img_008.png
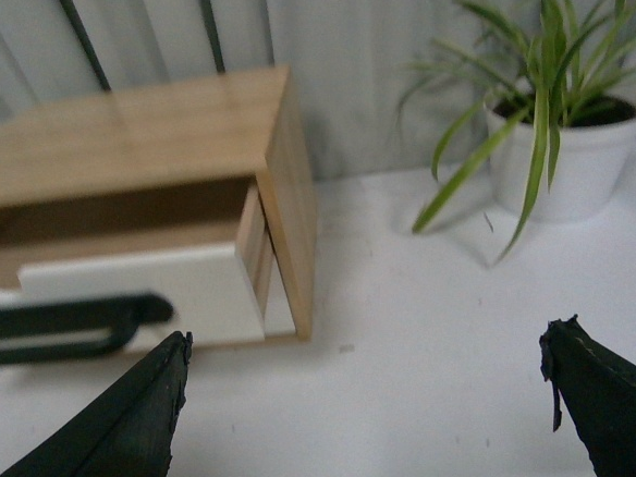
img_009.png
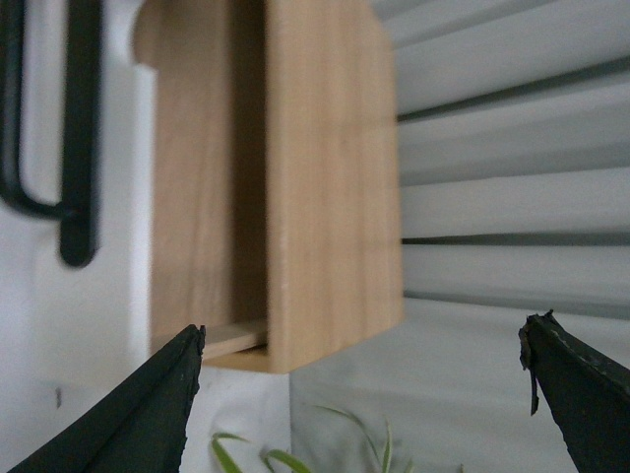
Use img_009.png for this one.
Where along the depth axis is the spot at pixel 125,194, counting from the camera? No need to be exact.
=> 163 millimeters
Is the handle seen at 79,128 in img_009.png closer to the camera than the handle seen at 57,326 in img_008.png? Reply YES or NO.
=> YES
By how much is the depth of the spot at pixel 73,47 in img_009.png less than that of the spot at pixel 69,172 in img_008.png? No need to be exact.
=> 169 millimeters
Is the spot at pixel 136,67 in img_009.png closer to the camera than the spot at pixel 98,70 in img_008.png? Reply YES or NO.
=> YES
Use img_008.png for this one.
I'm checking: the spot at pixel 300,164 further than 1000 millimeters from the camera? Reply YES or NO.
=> NO
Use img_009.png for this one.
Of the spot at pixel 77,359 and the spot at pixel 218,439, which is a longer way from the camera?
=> The spot at pixel 218,439
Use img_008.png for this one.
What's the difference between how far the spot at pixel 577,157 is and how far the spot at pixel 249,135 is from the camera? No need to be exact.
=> 111 millimeters
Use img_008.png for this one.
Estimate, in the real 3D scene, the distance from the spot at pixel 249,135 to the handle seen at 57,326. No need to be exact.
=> 194 millimeters
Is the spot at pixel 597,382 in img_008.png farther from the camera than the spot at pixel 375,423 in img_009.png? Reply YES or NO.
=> NO
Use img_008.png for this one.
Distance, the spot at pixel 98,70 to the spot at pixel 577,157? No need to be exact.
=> 590 millimeters
